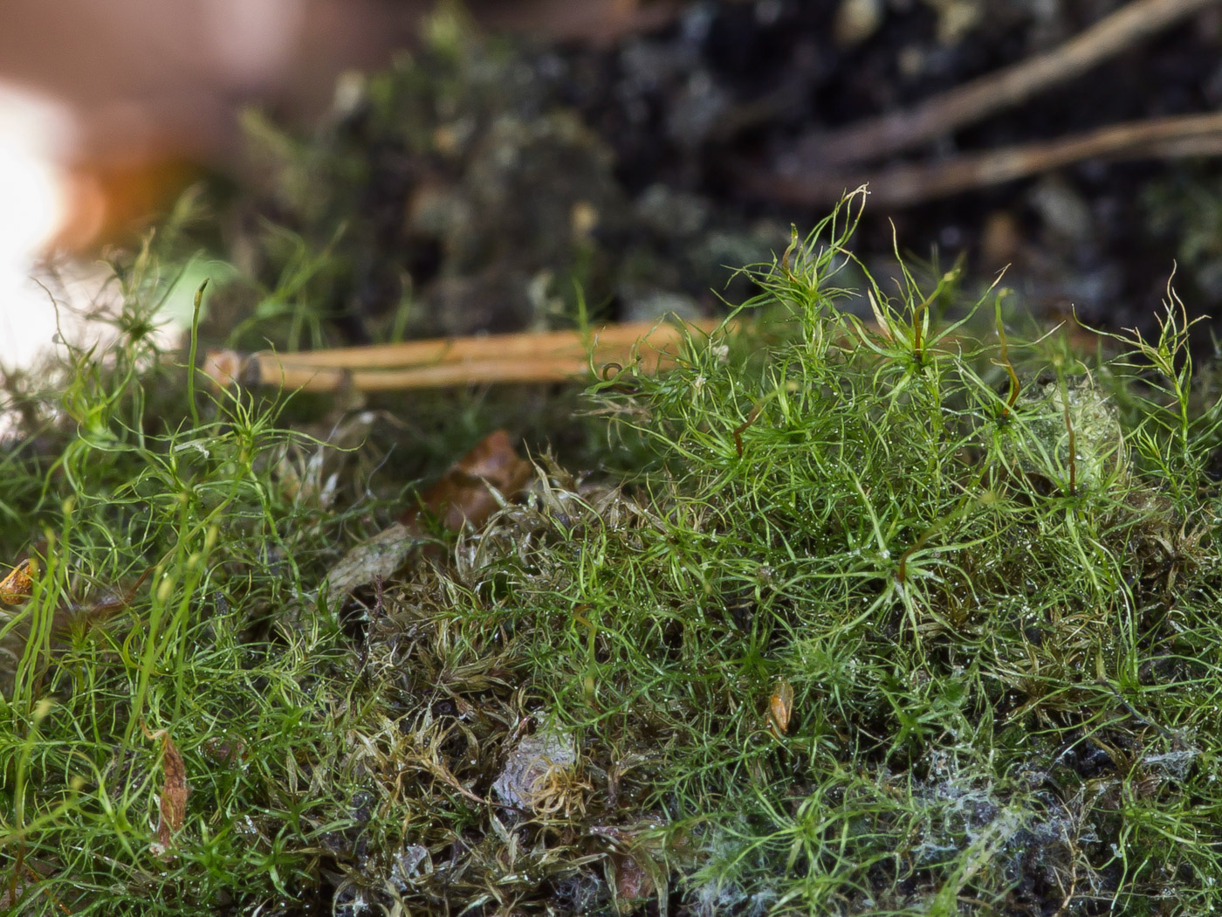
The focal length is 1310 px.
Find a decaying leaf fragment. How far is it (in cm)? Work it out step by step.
Pixel: (445, 504)
Edge pixels: (330, 589), (516, 455)
Span in pixels = sqrt((516 - 330)^2 + (589 - 455)^2) = 229 px
Real span ≈ 1.3 cm
Depth = focal length * real span / span in pixels = 1310 * 1.3 / 229 = 7.4 cm
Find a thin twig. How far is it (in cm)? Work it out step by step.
Pixel: (457, 361)
Edge pixels: (211, 375), (717, 324)
Span in pixels = sqrt((717 - 211)^2 + (375 - 324)^2) = 509 px
Real span ≈ 3.2 cm
Depth = focal length * real span / span in pixels = 1310 * 3.2 / 509 = 8.2 cm
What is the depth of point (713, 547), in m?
0.062
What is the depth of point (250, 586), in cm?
6.6
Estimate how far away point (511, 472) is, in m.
0.073
